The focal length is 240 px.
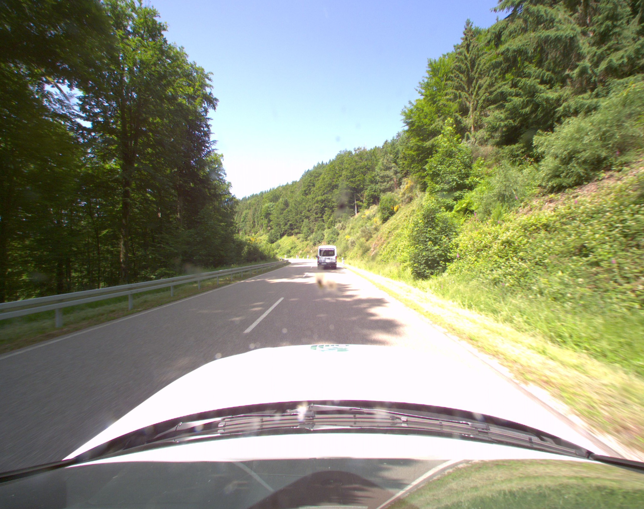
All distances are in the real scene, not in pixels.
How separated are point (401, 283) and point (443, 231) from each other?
3.65 metres

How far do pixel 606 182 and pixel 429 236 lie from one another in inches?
242

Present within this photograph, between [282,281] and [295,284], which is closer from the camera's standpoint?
[295,284]

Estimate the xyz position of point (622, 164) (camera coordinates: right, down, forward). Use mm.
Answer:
(10898, -3208, 8886)

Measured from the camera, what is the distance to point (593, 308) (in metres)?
4.79

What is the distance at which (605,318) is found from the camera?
432 centimetres

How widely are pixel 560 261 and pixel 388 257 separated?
632 inches

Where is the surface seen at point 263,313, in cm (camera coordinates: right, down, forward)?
(-166, 156, 634)

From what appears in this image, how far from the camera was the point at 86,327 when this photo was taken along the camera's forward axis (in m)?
5.53

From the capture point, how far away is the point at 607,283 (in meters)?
5.08

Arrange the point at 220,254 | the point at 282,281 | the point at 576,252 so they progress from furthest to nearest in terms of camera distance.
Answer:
the point at 220,254 > the point at 282,281 > the point at 576,252

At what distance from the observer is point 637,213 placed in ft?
18.6

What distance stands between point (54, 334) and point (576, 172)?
56.4 ft

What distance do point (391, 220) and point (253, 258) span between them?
23745mm

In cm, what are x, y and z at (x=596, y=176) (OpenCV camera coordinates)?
(1050, -294, 937)

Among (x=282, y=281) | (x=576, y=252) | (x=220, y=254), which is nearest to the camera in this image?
(x=576, y=252)

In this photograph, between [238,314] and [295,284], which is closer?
[238,314]

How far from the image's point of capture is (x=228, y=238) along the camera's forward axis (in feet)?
88.4

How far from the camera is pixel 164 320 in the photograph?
5.88 metres

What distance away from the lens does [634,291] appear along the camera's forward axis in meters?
4.64

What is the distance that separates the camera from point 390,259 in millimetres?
21927

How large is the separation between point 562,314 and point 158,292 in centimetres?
1397

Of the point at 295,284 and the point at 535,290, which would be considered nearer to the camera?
the point at 535,290
